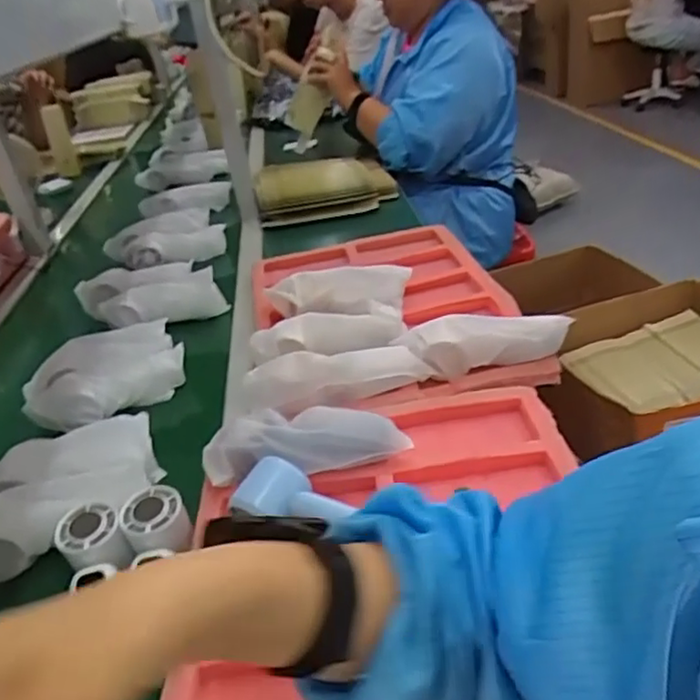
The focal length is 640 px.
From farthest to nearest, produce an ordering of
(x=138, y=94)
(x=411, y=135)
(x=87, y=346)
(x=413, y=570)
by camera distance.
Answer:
(x=138, y=94) > (x=411, y=135) > (x=87, y=346) > (x=413, y=570)

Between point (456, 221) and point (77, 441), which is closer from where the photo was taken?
point (77, 441)

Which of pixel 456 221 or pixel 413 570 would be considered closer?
pixel 413 570

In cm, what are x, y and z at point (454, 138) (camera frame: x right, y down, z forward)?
(22.3, -45.1, 136.8)

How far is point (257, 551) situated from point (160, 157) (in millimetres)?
1568

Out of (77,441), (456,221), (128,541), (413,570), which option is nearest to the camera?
(413,570)

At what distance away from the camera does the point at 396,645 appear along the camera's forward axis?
301 millimetres

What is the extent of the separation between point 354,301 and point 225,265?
0.411m

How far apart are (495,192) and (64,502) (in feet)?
3.966

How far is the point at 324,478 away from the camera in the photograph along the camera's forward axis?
0.573 metres

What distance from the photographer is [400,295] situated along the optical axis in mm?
841

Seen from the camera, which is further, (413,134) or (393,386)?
(413,134)

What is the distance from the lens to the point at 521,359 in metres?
0.705

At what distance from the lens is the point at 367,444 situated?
0.573 metres

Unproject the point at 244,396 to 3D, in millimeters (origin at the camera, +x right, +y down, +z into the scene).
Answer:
(-114, 51, 688)

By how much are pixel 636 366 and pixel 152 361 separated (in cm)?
86.5

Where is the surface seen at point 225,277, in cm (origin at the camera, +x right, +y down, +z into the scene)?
(-22.4, -13.0, 115.3)

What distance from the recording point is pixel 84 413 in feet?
2.437

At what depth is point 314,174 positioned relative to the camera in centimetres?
135.9

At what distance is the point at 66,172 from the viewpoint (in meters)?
1.776

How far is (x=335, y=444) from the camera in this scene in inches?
22.35

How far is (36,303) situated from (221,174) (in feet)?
1.783

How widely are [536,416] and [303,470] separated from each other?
0.229m
